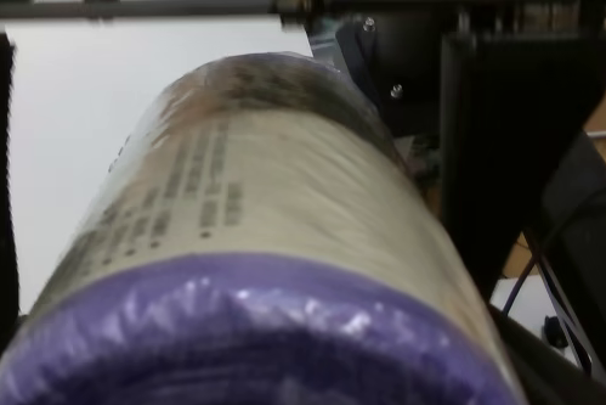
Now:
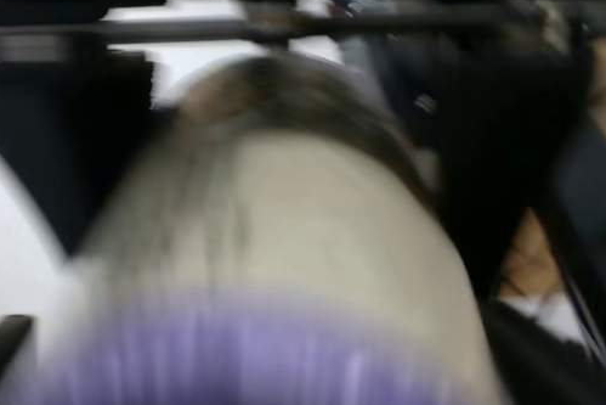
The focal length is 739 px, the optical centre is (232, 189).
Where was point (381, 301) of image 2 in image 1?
moved
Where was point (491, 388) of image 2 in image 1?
moved
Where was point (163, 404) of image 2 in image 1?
moved
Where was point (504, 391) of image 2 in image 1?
moved
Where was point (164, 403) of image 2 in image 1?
moved
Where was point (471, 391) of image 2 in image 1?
moved
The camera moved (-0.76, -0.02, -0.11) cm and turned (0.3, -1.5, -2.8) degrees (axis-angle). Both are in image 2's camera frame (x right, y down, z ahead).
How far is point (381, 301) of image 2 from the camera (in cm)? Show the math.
In image 1: it moved, so can't triangulate
Depth by eye ≈ 7.3 cm
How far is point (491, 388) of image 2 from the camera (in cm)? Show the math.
In image 1: it moved, so can't triangulate
Depth by eye ≈ 8.0 cm
